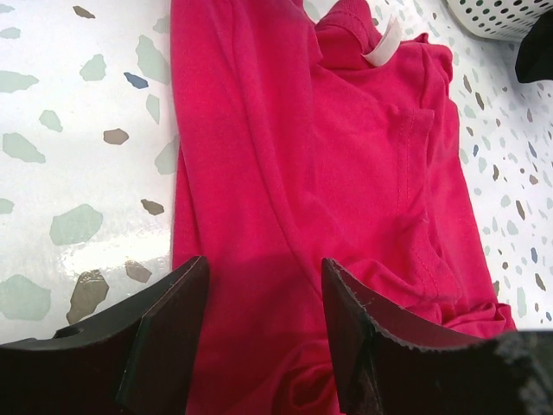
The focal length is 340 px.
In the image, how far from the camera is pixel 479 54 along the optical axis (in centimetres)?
38.0

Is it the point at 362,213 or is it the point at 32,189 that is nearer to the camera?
the point at 32,189

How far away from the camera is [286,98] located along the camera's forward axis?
18.0 cm

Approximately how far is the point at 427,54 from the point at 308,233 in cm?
18.9

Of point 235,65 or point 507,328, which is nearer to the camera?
point 235,65

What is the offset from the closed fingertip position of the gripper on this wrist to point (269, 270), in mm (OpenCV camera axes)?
(2, 3, 6)

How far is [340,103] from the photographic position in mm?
218

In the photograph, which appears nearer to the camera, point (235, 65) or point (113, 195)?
point (113, 195)

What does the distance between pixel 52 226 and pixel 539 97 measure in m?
0.559

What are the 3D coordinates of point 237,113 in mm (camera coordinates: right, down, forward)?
(-22, -48, 168)

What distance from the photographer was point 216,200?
0.505 feet

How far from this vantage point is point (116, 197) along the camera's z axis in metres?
0.143

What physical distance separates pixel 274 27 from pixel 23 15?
11.5cm

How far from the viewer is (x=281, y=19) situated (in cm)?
18.4

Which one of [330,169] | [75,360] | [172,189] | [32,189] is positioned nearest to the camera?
[75,360]

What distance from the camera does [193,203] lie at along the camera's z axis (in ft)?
0.498

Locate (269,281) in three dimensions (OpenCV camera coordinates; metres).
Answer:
(-0.006, 0.032, 0.153)

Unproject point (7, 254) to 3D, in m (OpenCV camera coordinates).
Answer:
(-0.098, 0.016, 0.119)

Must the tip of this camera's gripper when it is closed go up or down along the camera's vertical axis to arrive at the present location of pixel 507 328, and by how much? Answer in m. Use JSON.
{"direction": "down", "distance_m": 0.058}

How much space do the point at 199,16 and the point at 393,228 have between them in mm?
162

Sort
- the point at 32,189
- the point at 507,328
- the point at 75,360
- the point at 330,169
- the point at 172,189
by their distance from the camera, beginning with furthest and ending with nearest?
the point at 507,328 → the point at 330,169 → the point at 172,189 → the point at 32,189 → the point at 75,360

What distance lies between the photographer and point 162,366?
0.296 ft

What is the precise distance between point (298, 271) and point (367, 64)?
155 millimetres

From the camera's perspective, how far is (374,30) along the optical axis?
233 millimetres

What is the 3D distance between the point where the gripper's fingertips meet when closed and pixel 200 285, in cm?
2.9

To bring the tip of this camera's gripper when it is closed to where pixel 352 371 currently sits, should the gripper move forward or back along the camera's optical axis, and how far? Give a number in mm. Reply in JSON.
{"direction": "back", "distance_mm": 58}
